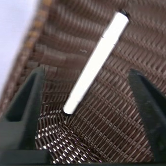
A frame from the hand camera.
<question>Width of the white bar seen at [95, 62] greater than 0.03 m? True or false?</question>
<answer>False</answer>
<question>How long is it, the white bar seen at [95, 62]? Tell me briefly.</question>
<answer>Approximately 0.154 m.</answer>
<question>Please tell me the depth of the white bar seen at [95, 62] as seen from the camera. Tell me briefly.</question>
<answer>Close to 0.203 m.</answer>
